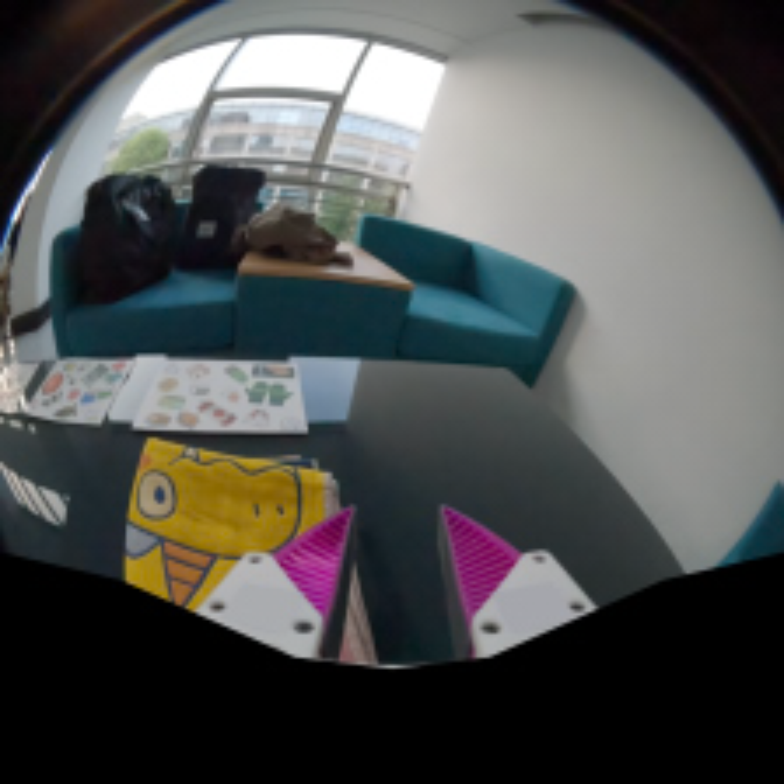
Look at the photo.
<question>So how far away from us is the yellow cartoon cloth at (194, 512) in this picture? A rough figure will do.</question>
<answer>18 cm.</answer>
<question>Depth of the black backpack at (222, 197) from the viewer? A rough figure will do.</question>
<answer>The depth is 81 cm.</answer>
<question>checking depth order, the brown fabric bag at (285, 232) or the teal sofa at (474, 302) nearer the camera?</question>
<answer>The brown fabric bag.</answer>
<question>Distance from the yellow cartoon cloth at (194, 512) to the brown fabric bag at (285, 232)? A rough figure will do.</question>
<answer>Just about 74 cm.</answer>
